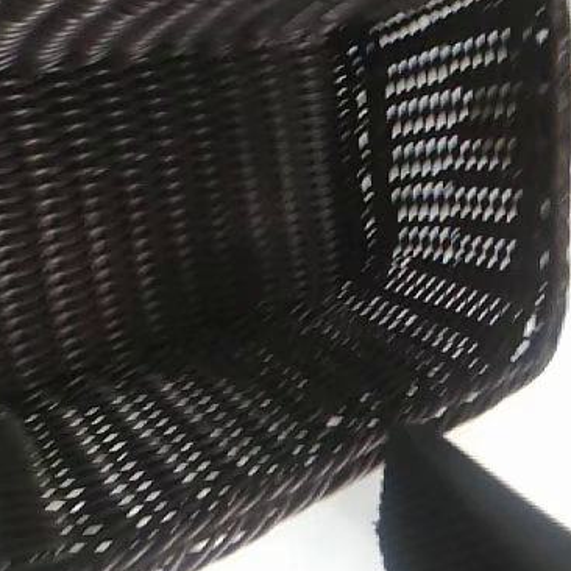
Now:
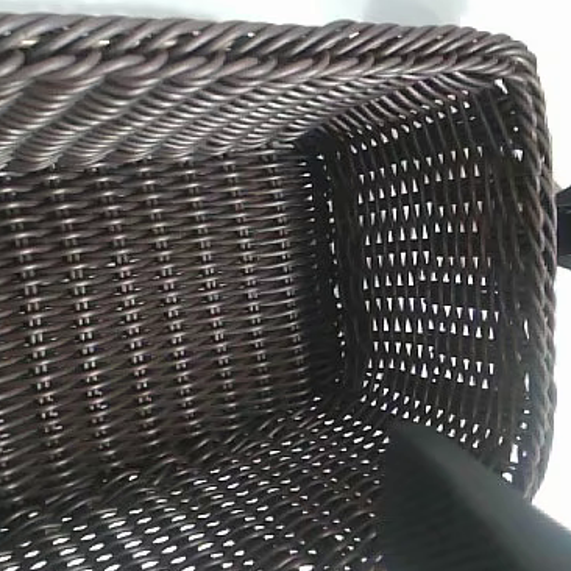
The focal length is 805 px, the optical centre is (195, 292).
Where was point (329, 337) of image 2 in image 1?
[358, 226]
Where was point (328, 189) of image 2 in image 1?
[360, 80]
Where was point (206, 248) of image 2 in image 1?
[243, 140]
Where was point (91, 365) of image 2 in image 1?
[139, 248]
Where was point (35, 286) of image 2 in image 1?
[87, 173]
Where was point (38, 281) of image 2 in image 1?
[90, 169]
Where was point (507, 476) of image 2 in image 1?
[525, 345]
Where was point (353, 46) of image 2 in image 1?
out of view
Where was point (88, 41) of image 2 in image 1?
out of view
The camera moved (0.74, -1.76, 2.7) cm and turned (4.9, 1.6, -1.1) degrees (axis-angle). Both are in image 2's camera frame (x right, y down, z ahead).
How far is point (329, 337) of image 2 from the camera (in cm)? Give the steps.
Same point in image 1: (358, 226)
Lens distortion: small
With the camera's turn undone = (358, 226) rotated by (-4.9, -1.6, 1.1) degrees = (335, 298)
Disparity in y = 298 - 337 = -39 px
Pixels from centre = 298 - 292 = 6 px
Depth = (focal length · move down - pixels from centre · move ahead) / disparity = (805 · (-1.76) - 6 · 2.7) / (-39) = (-1416.8 - 16.2) / (-39) = -1433 / (-39) = 36.7 cm
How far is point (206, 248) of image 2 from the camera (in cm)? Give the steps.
Same point in image 1: (243, 140)
Lens distortion: small
With the camera's turn undone = (243, 140) rotated by (-4.9, -1.6, 1.1) degrees = (222, 211)
Disparity in y = 211 - 248 = -37 px
Pixels from centre = 211 - 292 = -81 px
Depth = (focal length · move down - pixels from centre · move ahead) / disparity = (805 · (-1.76) - (-81) · 2.7) / (-37) = (-1416.8 - (-218.7)) / (-37) = -1198.1 / (-37) = 32.4 cm
